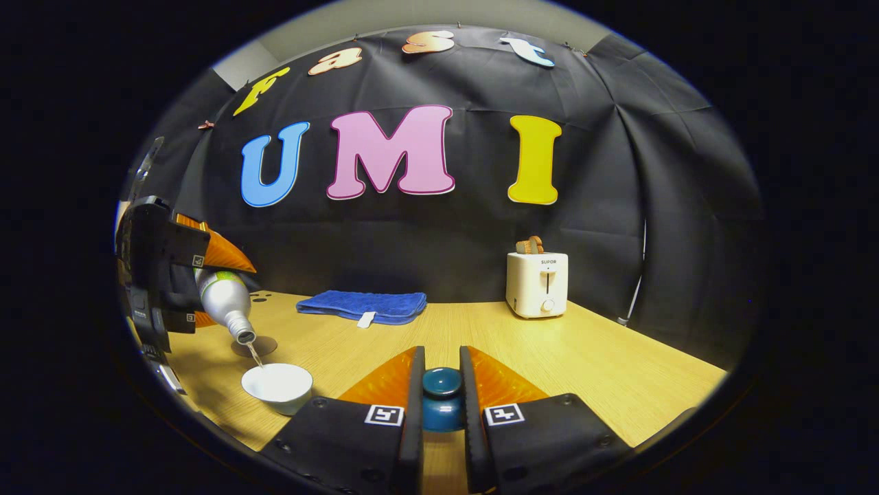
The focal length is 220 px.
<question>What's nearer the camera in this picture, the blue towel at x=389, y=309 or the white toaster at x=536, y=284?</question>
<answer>It's the white toaster.</answer>
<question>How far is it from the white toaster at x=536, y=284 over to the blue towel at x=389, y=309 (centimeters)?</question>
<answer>Just about 36 cm.</answer>
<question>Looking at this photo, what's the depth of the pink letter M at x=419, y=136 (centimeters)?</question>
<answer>53 cm.</answer>
